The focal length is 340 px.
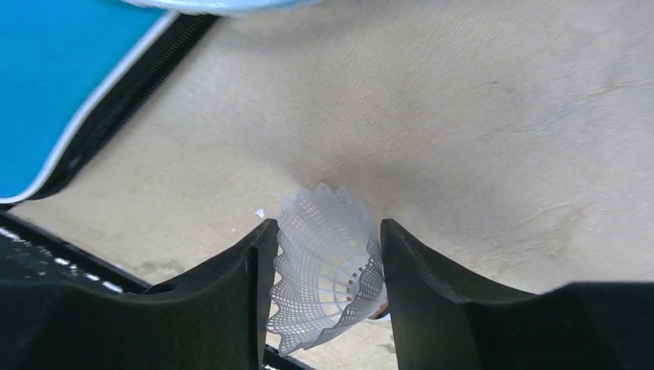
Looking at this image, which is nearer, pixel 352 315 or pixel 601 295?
pixel 601 295

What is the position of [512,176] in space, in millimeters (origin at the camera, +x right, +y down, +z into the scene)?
(93, -7, 173)

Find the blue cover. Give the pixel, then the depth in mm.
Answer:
(62, 78), 146 mm

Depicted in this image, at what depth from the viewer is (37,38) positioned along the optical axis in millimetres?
142

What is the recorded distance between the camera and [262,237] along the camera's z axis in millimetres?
117

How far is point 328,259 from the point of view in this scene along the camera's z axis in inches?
5.88

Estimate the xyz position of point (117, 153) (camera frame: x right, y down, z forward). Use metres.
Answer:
(-0.120, -0.021, 0.184)

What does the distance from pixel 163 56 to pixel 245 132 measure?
4.9 cm

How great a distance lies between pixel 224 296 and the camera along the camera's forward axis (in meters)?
0.07

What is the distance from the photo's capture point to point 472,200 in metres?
0.18

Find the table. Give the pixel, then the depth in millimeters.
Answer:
[501,116], 160 millimeters

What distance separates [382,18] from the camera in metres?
0.14

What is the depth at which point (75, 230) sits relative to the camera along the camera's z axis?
0.694 ft

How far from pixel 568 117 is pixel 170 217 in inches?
8.68

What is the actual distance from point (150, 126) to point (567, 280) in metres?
0.25

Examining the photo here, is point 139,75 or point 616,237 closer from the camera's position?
point 139,75

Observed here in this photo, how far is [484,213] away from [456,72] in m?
0.08

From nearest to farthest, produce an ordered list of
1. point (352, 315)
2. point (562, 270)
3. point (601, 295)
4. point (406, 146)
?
point (601, 295), point (352, 315), point (406, 146), point (562, 270)

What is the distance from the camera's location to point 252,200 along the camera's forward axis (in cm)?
19.1
